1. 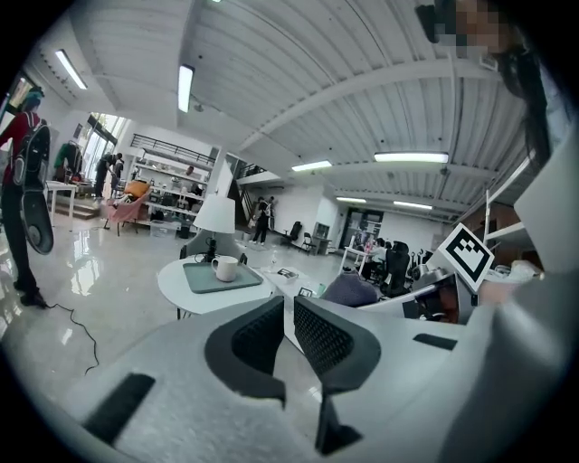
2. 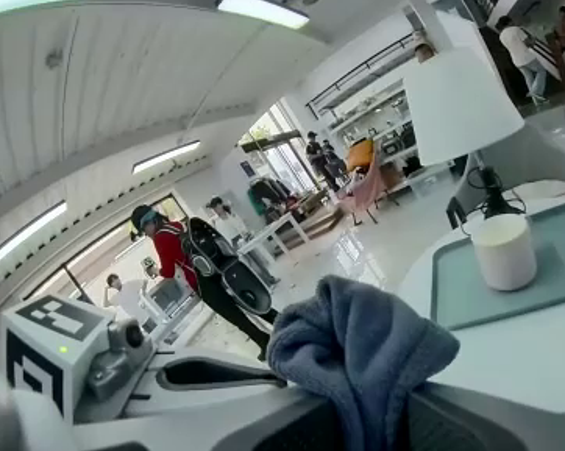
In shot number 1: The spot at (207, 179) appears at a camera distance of 3.25 m.
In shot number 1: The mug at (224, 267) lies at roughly 0.51 m from the camera.
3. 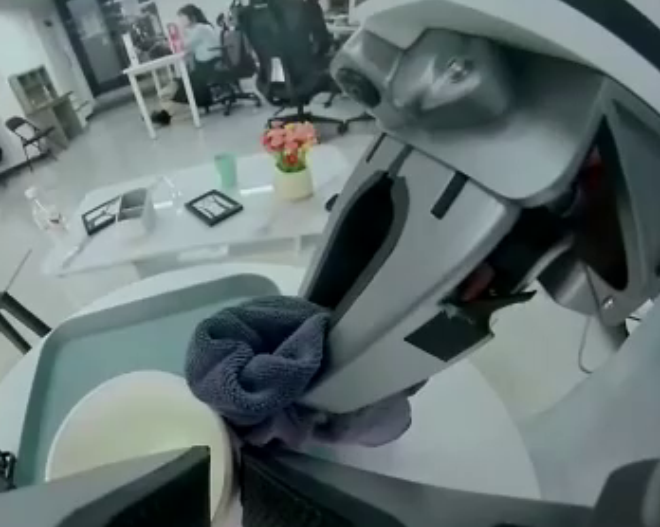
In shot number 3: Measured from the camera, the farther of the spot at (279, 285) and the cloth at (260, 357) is the spot at (279, 285).
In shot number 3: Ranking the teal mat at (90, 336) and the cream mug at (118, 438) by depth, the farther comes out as the teal mat.
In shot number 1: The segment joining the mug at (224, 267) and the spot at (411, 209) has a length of 5.69 m.
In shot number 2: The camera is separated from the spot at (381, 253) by 2.07 m.
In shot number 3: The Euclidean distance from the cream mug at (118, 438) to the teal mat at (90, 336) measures 0.18 m.
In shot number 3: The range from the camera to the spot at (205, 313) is 0.23 m.
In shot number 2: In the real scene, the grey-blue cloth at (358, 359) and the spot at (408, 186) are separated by 3.47 m, point to point.
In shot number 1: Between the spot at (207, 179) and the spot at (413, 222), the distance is 6.74 m.
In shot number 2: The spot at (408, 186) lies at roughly 3.03 m from the camera.
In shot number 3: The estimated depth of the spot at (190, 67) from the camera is 2.43 m.
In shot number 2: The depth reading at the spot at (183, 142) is 3.94 m.
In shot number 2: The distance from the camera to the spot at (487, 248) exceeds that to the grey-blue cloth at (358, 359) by 0.14 m.
